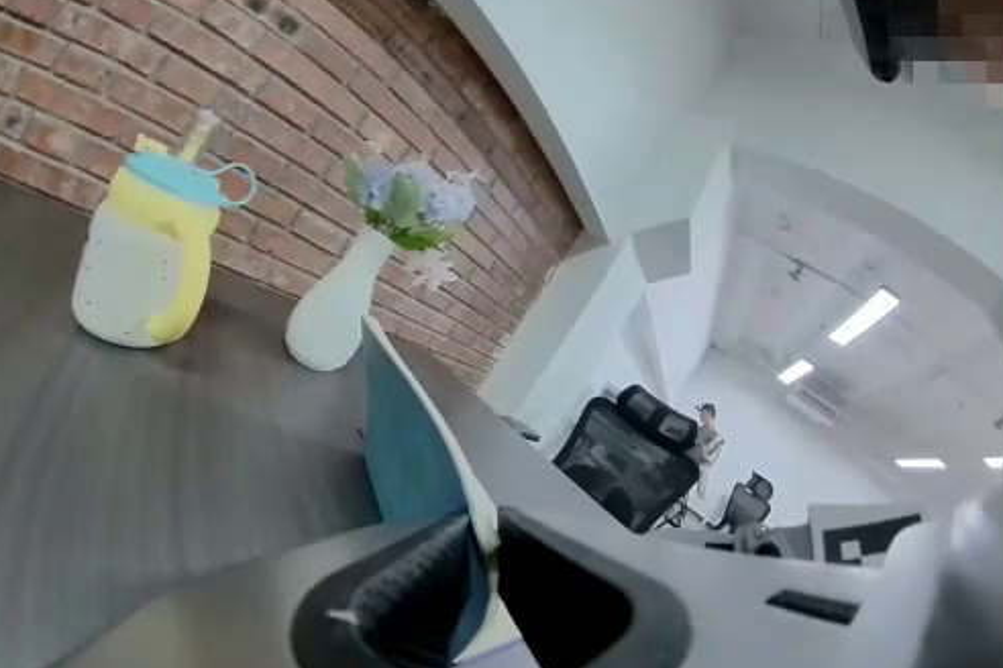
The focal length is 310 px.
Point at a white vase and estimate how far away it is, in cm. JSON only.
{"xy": [325, 326], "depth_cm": 37.9}
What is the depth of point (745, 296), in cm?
366.0
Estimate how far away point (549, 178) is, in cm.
90.4
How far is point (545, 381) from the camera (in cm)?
116.4
